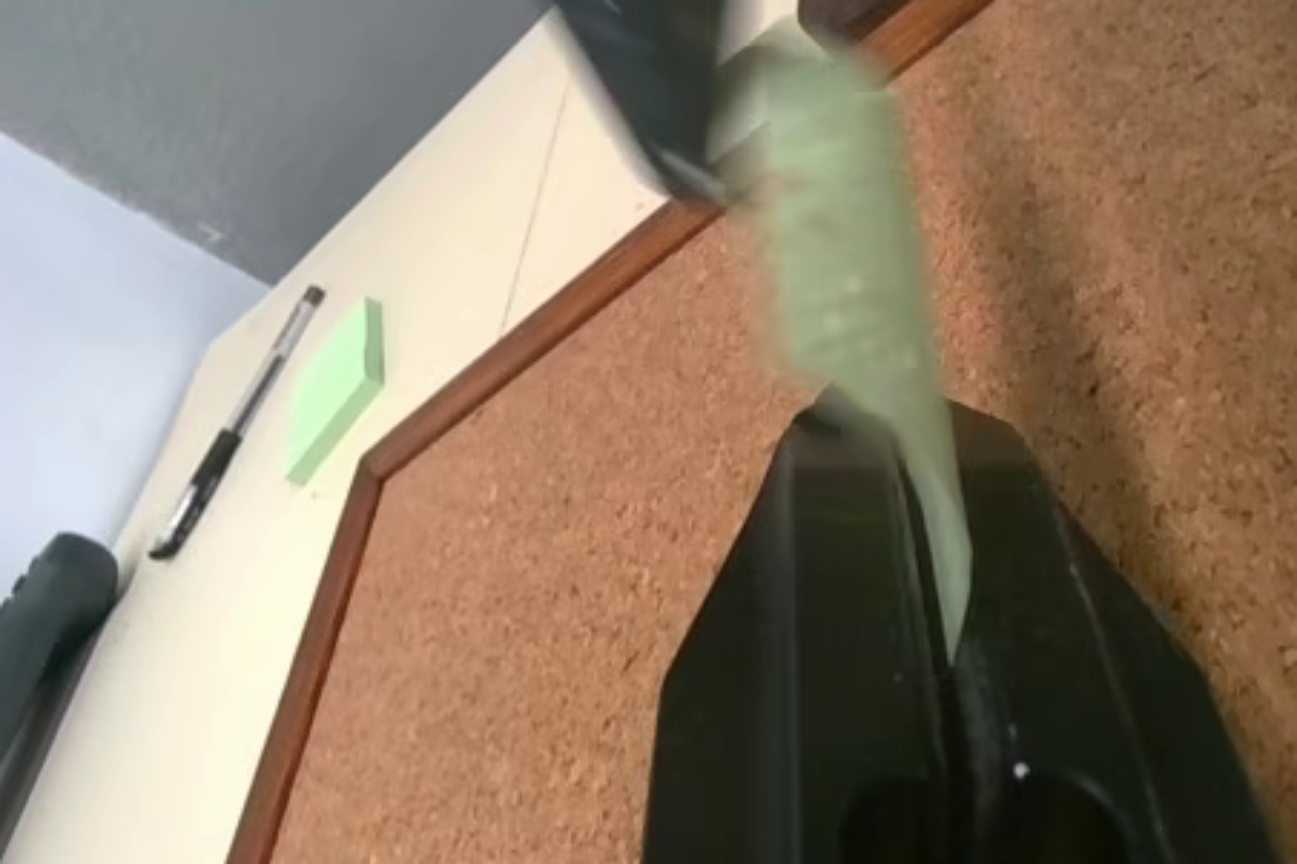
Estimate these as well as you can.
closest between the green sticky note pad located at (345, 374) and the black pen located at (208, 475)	the green sticky note pad
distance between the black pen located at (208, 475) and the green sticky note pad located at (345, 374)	14.3 centimetres
